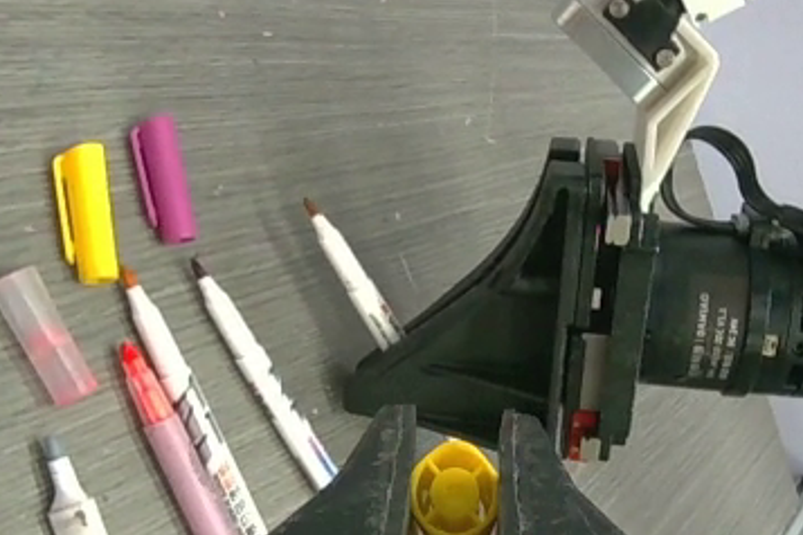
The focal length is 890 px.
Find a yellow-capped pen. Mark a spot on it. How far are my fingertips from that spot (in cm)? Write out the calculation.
Where the fingertips would meet: pixel (449, 432), depth ≈ 14.9 cm
Yellow-capped pen: pixel (79, 171), depth ≈ 25.9 cm
Forward = object depth - fingertip depth = 25.9 - 14.9 = 11.0 cm
Right of the fingertips ≈ -11.0 cm
Down from the fingertips ≈ -6.4 cm
Total distance = √(forward² + right² + down²) = √(11.0² + (-11.0)² + (-6.4)²) = 16.8 cm
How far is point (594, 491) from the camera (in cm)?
46.2
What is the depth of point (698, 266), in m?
0.28
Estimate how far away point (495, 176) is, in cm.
45.3
